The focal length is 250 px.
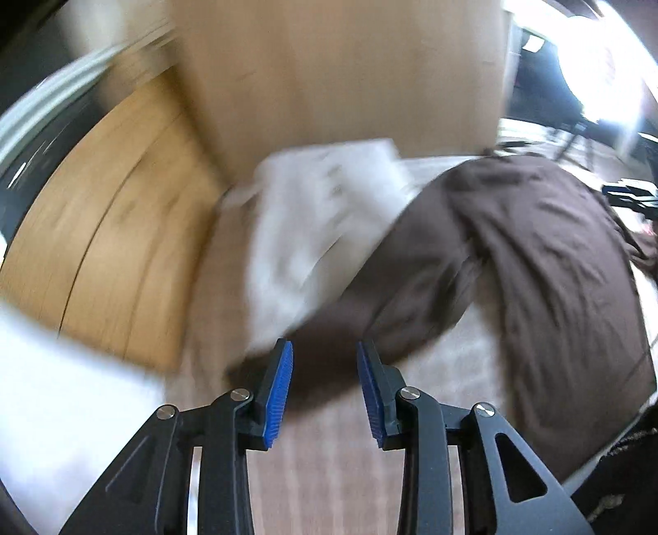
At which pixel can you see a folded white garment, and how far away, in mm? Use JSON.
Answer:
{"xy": [325, 222], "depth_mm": 291}

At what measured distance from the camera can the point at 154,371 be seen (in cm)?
27.4

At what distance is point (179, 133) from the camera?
0.980 feet

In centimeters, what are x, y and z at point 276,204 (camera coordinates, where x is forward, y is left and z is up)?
(30.1, 6.3, 9.1)

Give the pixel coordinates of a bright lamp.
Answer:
(596, 74)

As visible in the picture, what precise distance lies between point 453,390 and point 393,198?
239 millimetres

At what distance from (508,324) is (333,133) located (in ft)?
1.426

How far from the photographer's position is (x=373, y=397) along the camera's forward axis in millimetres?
81

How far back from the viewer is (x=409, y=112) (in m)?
0.397

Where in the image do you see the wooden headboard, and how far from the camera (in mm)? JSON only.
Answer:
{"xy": [341, 70], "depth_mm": 329}

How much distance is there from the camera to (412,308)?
25.6 centimetres

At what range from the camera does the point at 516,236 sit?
12.14 inches

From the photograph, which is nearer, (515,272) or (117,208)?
(117,208)

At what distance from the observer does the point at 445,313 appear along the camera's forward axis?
0.257 meters

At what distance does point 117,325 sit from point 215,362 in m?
0.139

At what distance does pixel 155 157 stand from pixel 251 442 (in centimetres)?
36.4

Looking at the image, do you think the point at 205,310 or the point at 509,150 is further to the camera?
the point at 509,150

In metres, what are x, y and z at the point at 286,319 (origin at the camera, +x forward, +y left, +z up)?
(0.257, 0.043, -0.042)

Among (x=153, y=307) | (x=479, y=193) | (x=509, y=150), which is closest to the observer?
(x=153, y=307)

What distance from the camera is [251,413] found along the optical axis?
72 mm
